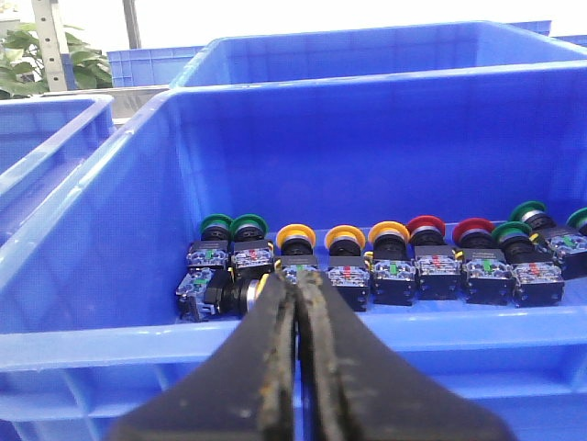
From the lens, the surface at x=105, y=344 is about 14.8 cm away.
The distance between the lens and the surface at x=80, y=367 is 14.3 cm.
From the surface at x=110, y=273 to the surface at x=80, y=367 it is 13.3 cm.
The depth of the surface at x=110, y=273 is 26.9 cm.
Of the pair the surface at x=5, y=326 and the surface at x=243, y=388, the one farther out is the surface at x=5, y=326.
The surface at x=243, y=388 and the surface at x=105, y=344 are 10.0 cm apart.
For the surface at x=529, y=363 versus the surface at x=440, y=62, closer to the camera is the surface at x=529, y=363.
